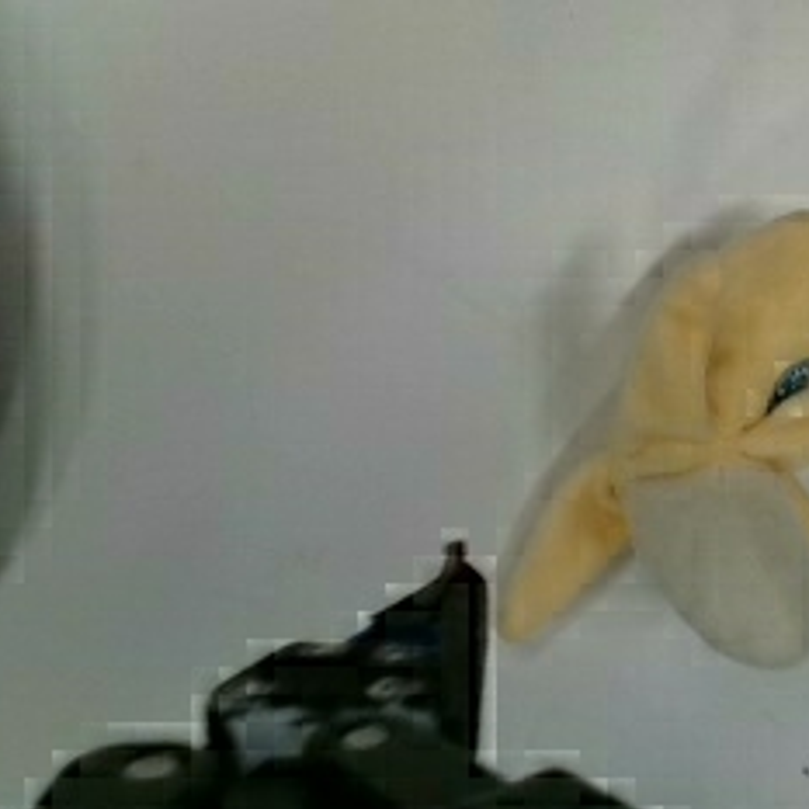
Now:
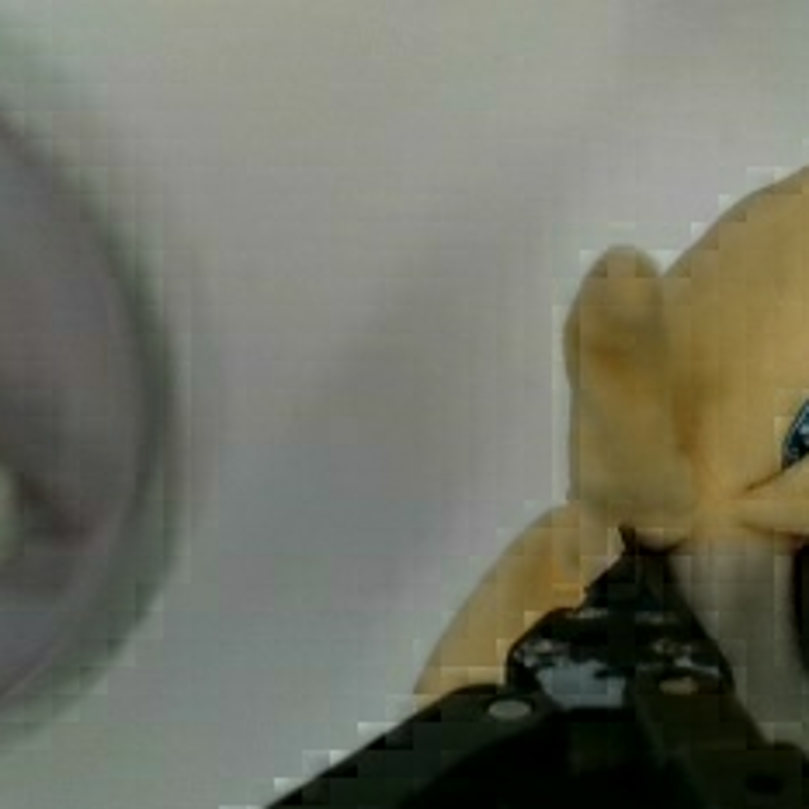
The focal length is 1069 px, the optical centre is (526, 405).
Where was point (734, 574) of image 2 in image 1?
moved
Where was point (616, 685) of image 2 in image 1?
on the gripper
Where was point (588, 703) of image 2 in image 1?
on the gripper
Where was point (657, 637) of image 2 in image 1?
on the gripper
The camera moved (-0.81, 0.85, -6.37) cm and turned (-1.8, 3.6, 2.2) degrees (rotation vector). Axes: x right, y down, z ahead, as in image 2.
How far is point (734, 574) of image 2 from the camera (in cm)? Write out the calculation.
Match in image 1: it moved, so can't triangulate
Depth: about 15.5 cm
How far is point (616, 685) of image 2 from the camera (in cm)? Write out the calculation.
Match in image 1: it moves with the camera, so can't triangulate
Depth: about 11.5 cm
